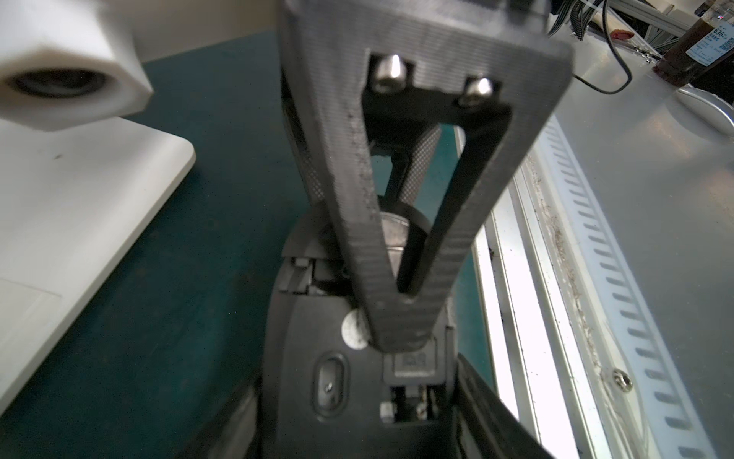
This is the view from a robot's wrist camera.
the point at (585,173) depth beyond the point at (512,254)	0.076 m
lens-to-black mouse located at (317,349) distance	0.069 m
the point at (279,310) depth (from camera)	0.072 m
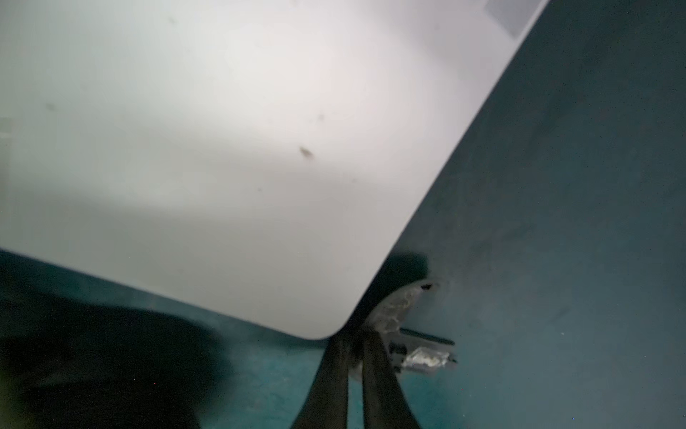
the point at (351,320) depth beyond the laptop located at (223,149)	0.038 m
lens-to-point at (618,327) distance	0.125 m
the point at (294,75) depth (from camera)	0.052 m
